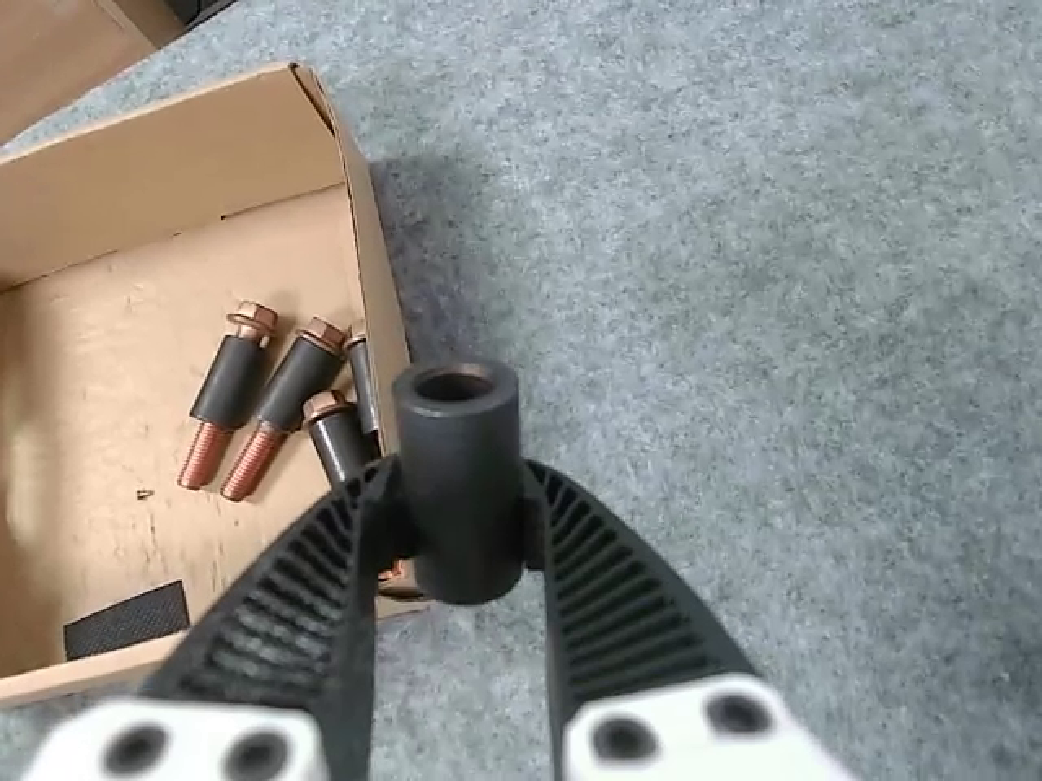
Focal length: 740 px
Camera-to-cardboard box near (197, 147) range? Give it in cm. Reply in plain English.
Roughly 28.9 cm.
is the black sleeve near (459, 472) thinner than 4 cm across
yep
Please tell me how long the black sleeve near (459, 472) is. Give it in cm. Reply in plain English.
About 4.2 cm.
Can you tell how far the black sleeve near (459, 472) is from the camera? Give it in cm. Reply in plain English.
Depth: 11.6 cm.
